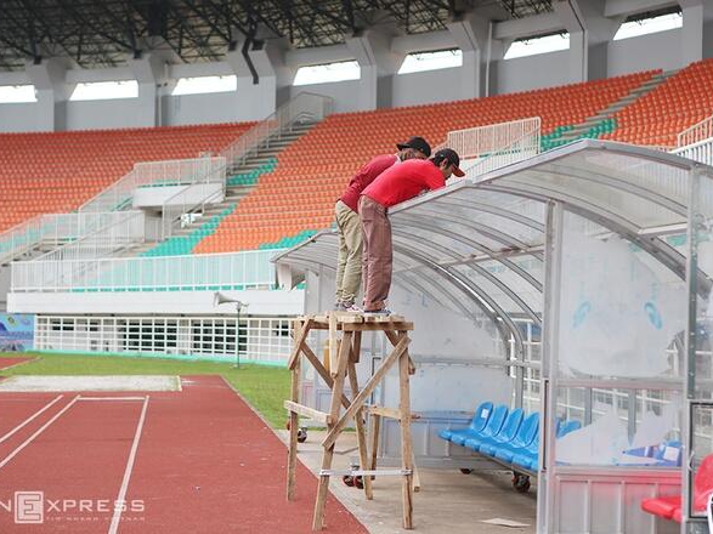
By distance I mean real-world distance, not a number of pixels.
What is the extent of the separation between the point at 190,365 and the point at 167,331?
18.9 feet

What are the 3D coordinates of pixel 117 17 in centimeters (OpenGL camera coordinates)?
(-1166, 1216, -5334)

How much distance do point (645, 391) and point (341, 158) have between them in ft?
124

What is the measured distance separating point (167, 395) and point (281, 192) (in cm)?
2288

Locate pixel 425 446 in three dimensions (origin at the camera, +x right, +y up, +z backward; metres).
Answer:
(0.78, -2.02, -12.31)

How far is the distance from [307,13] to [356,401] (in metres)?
43.5

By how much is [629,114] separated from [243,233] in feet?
47.3

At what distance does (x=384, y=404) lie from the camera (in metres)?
12.8

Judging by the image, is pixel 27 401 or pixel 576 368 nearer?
pixel 576 368

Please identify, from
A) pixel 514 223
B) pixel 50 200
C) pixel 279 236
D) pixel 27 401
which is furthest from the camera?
pixel 50 200

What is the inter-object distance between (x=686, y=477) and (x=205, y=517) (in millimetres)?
4440

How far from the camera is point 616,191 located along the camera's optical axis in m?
7.35

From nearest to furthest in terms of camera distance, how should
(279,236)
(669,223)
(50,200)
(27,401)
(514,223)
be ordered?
(669,223)
(514,223)
(27,401)
(279,236)
(50,200)

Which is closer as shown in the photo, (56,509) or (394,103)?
(56,509)

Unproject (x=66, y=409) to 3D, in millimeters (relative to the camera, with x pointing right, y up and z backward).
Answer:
(-5057, -2486, -19086)

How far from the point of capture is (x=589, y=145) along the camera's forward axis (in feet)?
20.7

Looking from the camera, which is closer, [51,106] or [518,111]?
[518,111]

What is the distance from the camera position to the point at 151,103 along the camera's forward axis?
55613 mm

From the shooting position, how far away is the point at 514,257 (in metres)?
10.6

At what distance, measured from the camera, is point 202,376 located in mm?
28012

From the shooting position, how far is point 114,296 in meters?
38.2

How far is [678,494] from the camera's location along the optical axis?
301 inches

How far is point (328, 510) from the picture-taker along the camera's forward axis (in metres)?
9.92
